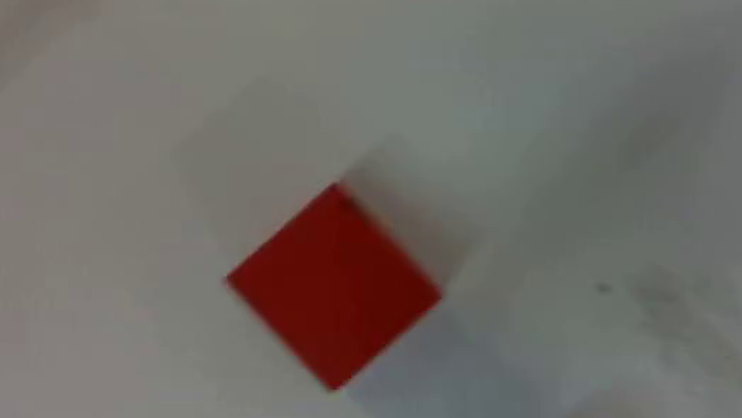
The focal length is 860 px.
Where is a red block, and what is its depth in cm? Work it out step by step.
Location: (332, 281)
Opposite edges: (281, 229), (387, 344)
Span in pixels = √((387 − 281)² + (344 − 229)²) = 156 px
True span ≈ 4.6 cm
Depth = focal length × true span ÷ span in pixels = 860 × 4.6 ÷ 156 = 25.4 cm
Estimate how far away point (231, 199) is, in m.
0.300
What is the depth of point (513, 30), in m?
0.306
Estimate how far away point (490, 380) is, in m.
0.304
